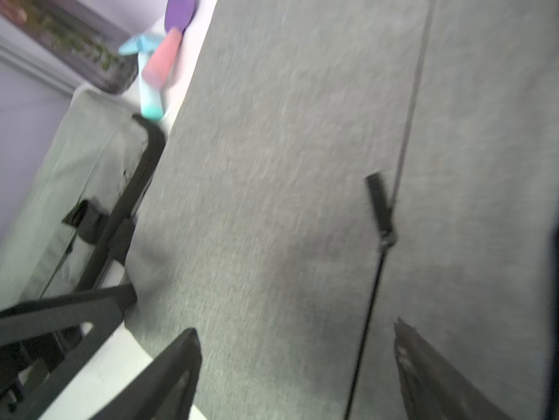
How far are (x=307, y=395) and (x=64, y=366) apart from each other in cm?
14.3

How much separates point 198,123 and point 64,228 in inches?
9.72

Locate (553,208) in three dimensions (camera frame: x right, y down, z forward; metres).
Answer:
(0.116, 0.000, 0.092)

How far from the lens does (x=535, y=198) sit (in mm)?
95

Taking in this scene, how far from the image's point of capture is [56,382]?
0.14 meters

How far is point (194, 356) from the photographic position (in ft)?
0.31

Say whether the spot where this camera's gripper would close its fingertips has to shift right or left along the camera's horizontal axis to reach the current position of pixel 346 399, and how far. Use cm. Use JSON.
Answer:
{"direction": "right", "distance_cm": 2.5}

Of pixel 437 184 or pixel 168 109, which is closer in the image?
pixel 437 184

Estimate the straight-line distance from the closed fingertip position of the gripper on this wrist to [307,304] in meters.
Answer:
0.04

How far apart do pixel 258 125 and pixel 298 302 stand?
5.09 inches

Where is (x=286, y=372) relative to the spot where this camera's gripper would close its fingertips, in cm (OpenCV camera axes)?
(-0.3, 3.4, 3.6)

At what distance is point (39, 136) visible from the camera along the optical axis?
0.57 metres

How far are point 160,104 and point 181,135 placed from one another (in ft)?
0.48

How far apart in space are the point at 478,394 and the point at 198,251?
17.5 cm

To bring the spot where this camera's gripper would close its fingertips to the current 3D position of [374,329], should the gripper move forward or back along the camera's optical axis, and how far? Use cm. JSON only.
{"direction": "forward", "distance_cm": 2.0}

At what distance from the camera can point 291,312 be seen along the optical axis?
140mm

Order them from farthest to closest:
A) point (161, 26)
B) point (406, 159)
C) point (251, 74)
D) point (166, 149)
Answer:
1. point (161, 26)
2. point (166, 149)
3. point (251, 74)
4. point (406, 159)

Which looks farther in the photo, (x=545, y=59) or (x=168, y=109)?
(x=168, y=109)

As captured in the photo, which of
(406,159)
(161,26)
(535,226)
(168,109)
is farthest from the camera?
(161,26)

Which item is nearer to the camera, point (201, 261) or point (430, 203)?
point (430, 203)

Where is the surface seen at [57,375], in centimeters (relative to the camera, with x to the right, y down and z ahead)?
(-12.7, 8.9, 14.5)

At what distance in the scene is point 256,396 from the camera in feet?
0.45

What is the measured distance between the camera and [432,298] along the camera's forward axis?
0.11 metres

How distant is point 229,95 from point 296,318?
0.617ft

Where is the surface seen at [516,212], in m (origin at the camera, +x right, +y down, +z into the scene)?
(0.106, 0.001, 0.098)

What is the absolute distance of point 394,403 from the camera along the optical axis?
10.2 cm

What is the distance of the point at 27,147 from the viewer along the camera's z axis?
55.5cm
